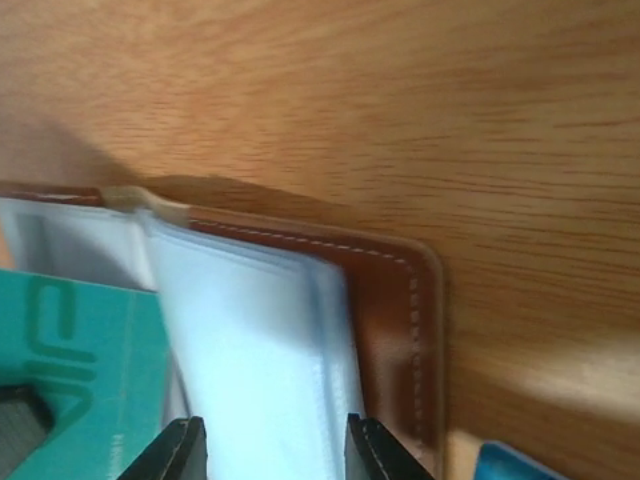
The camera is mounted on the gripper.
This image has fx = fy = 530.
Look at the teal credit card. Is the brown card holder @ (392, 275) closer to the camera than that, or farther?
closer
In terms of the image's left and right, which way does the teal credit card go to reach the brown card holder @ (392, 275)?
right
